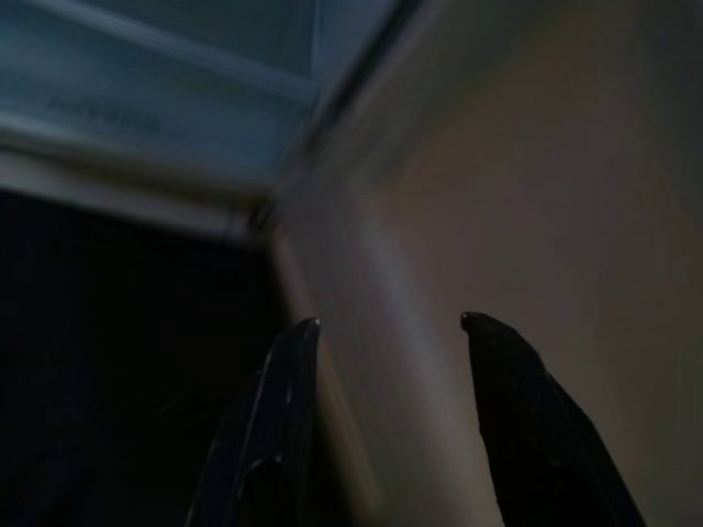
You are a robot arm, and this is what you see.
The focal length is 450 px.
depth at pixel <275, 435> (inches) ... 2.7
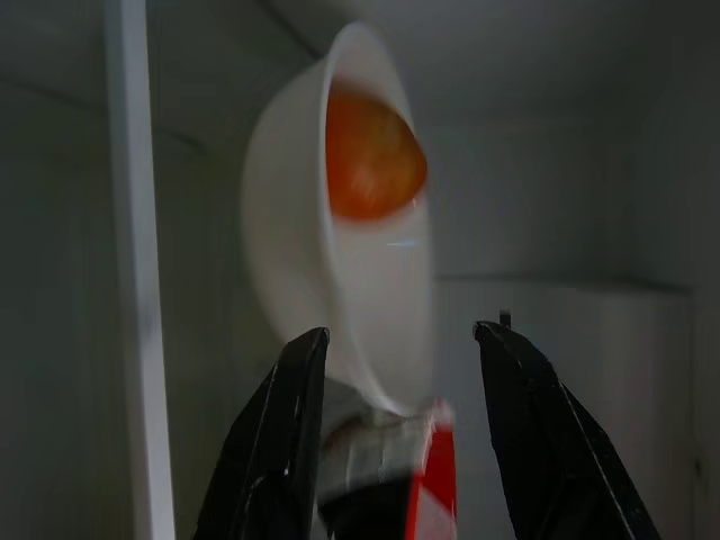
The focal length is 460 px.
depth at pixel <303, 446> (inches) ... 2.9
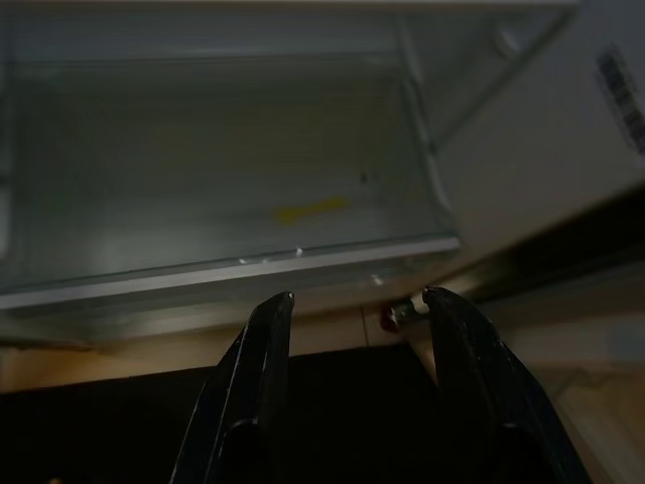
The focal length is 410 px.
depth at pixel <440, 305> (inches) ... 3.9
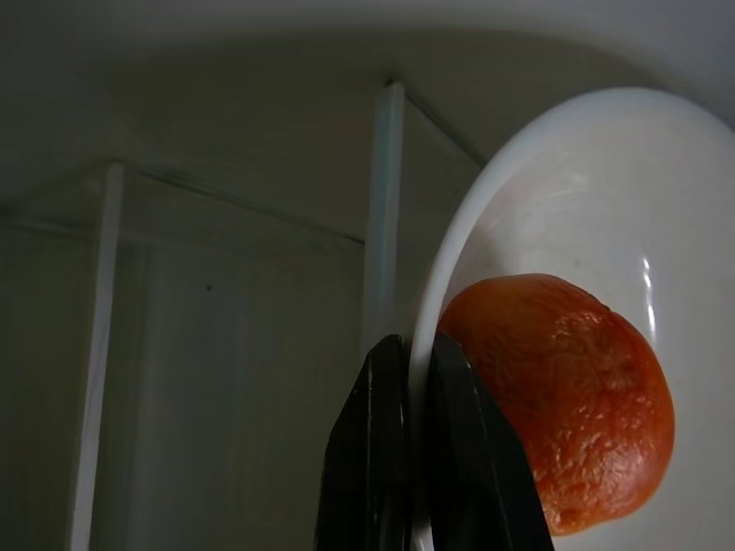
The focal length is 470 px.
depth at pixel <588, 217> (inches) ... 6.0
